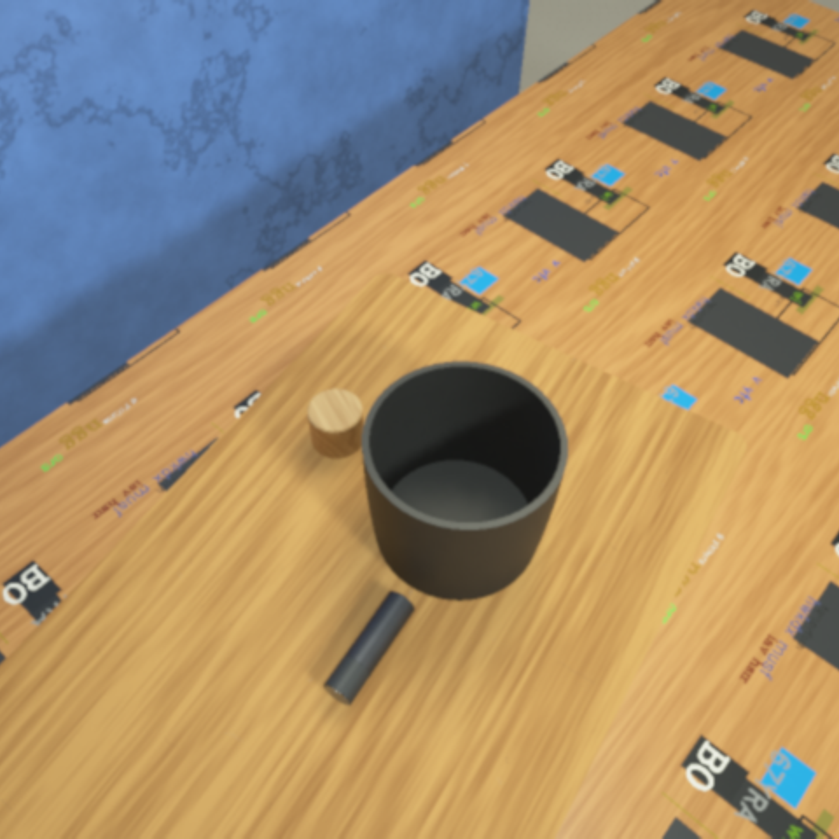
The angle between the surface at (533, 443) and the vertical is 2 degrees.
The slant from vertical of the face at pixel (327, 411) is 90 degrees.
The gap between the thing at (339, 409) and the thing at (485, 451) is 3.1cm.
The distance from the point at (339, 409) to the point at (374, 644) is 15.4cm.
